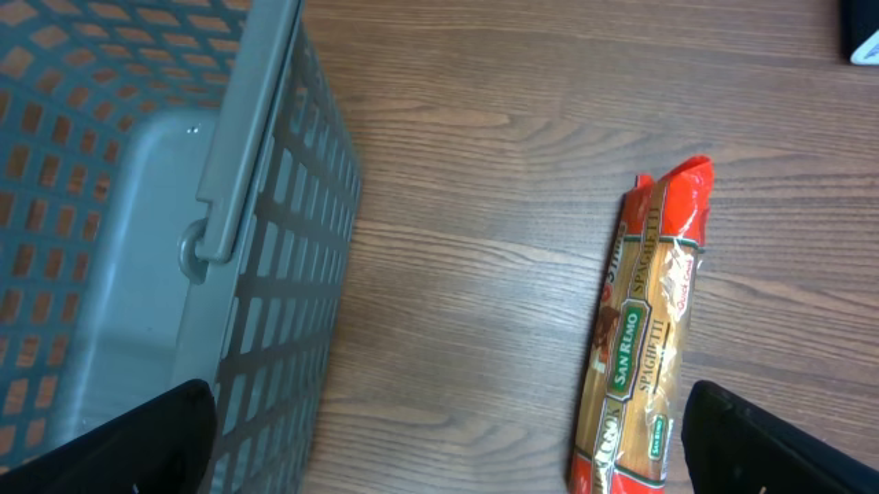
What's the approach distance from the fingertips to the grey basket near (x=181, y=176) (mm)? Estimated 357 mm.
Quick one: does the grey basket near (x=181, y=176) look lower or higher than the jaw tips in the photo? In the photo, the grey basket near (x=181, y=176) appears higher than the jaw tips.
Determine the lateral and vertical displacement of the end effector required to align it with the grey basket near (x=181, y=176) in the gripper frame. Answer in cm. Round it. The gripper should go 26 cm left and 6 cm down.
